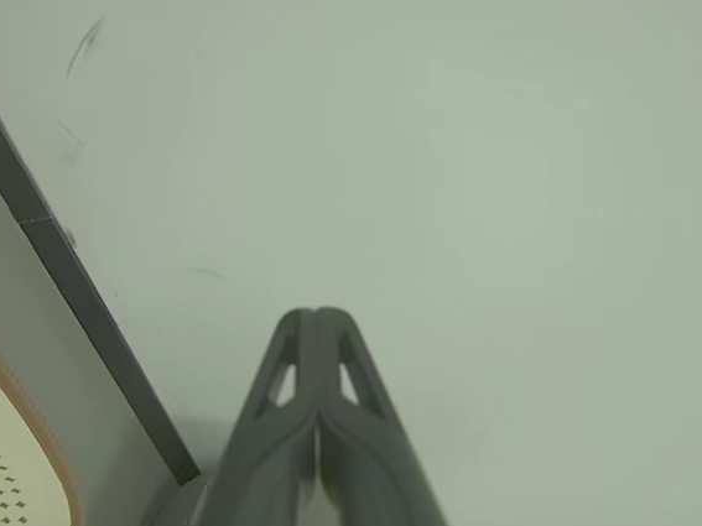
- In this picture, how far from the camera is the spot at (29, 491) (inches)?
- 18.2 inches.
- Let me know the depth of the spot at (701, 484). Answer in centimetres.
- 76.0 centimetres.
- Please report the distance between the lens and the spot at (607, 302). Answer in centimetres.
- 61.5 centimetres.
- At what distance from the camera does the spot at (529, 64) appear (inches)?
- 18.9 inches.
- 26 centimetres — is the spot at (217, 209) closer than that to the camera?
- Nope.
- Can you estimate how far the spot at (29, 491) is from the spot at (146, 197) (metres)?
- 0.285 metres.
